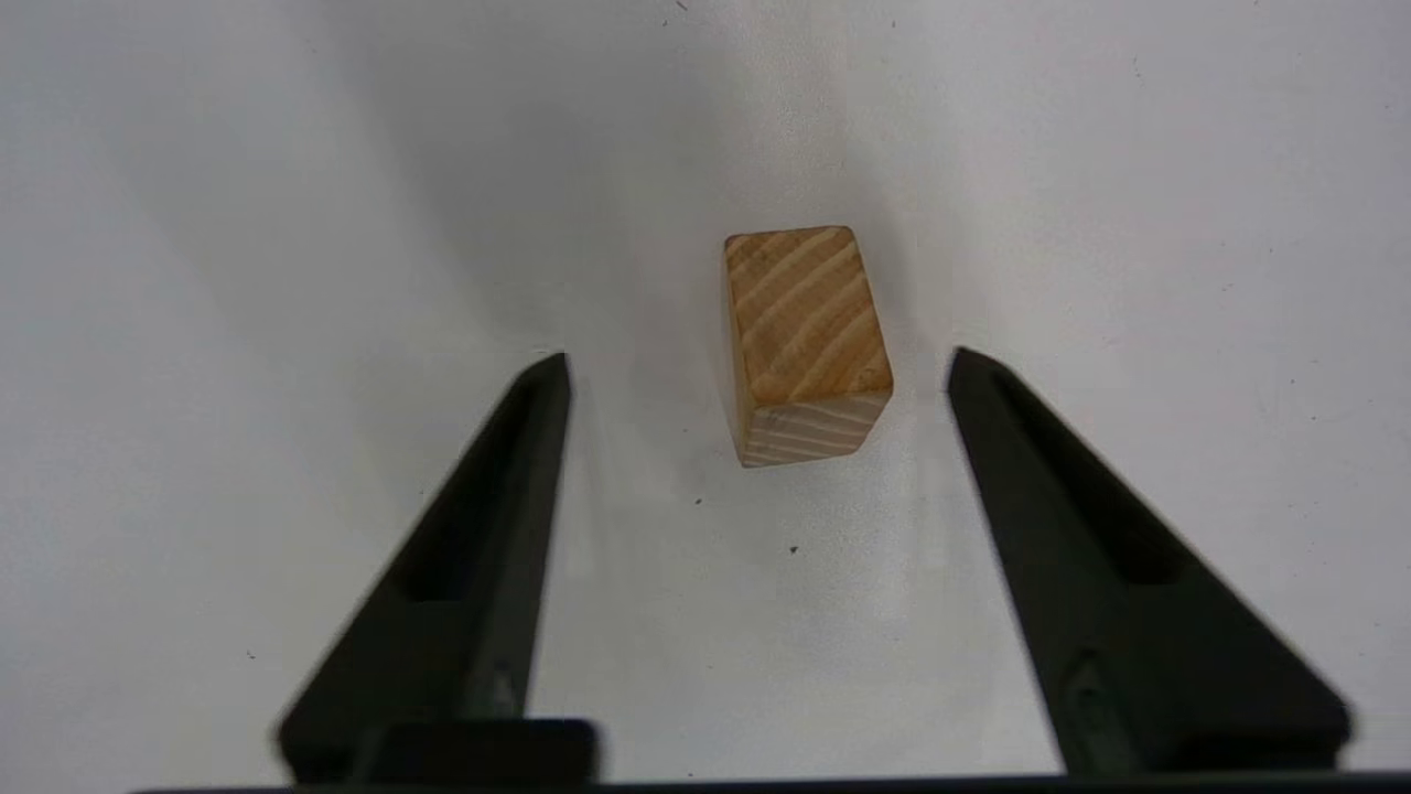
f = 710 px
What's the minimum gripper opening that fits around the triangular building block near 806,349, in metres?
Around 0.027 metres, I'd say.
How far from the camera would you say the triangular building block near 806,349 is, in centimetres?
I'd say 12.7 centimetres.
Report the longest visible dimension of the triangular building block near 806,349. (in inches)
around 1.9 inches
